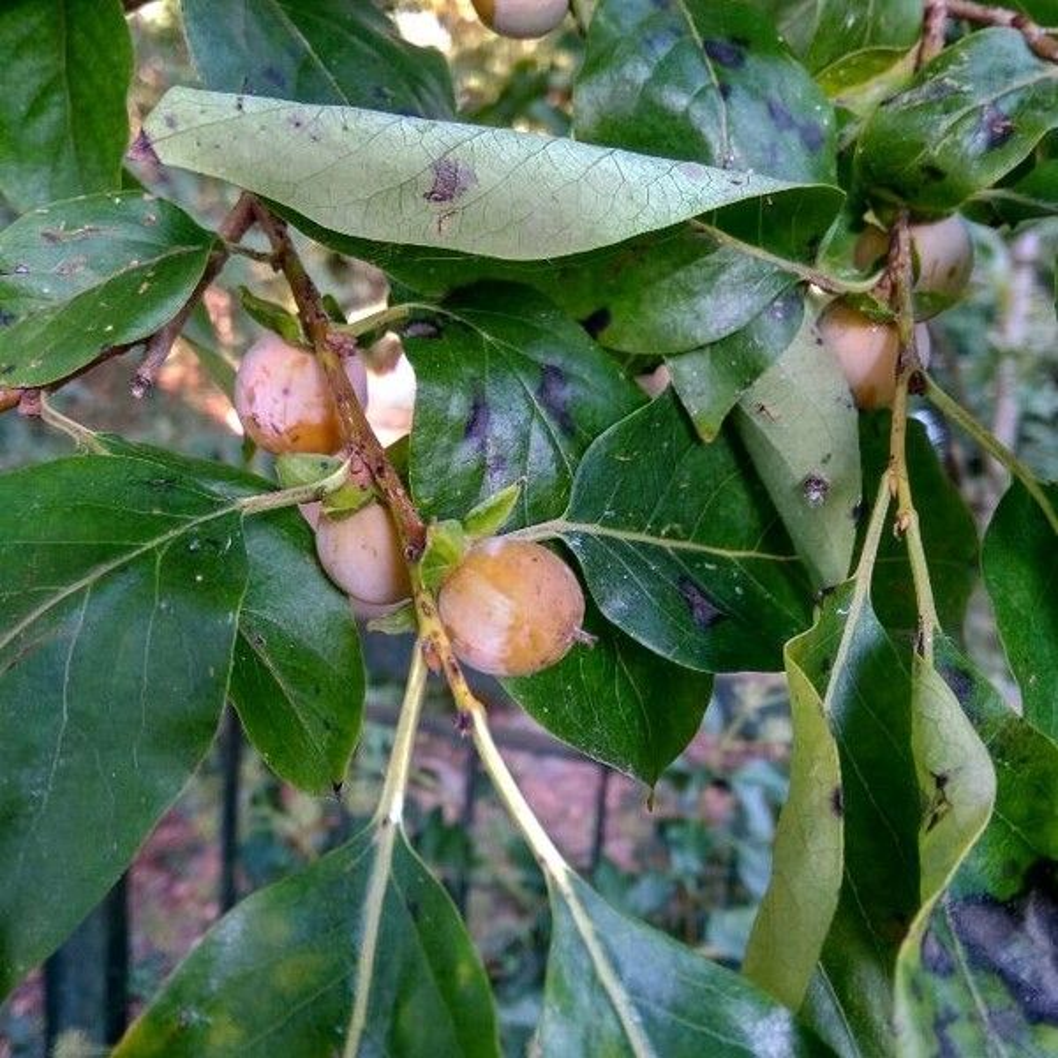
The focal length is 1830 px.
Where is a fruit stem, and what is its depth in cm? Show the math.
Location: (901, 429)
Opposite edges: (901, 210), (930, 662)
Apparent size = sqrt((930 - 901)^2 + (662 - 210)^2) = 453 px
Actual size: about 6.4 cm
Distance from the camera = focal length * actual size / apparent size = 1830 * 6.4 / 453 = 25.9 cm
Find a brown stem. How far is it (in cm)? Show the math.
Location: (339, 381)
Opposite edges: (258, 201), (417, 561)
Apparent size = sqrt((417 - 258)^2 + (561 - 201)^2) = 394 px
Actual size: about 5.5 cm
Distance from the camera = focal length * actual size / apparent size = 1830 * 5.5 / 394 = 25.5 cm
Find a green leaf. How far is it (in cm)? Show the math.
Location: (448, 178)
Opposite edges: (152, 141), (829, 210)
Apparent size = sqrt((829 - 152)^2 + (210 - 141)^2) = 681 px
Actual size: about 8.5 cm
Distance from the camera = focal length * actual size / apparent size = 1830 * 8.5 / 681 = 22.8 cm
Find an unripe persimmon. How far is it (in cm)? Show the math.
Location: (512, 607)
Opposite edges: (438, 602), (582, 612)
Apparent size = sqrt((582 - 438)^2 + (612 - 602)^2) = 144 px
Actual size: about 1.9 cm
Distance from the camera = focal length * actual size / apparent size = 1830 * 1.9 / 144 = 24.1 cm
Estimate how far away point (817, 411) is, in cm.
26.6
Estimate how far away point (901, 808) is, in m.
0.239
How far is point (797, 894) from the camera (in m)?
0.222
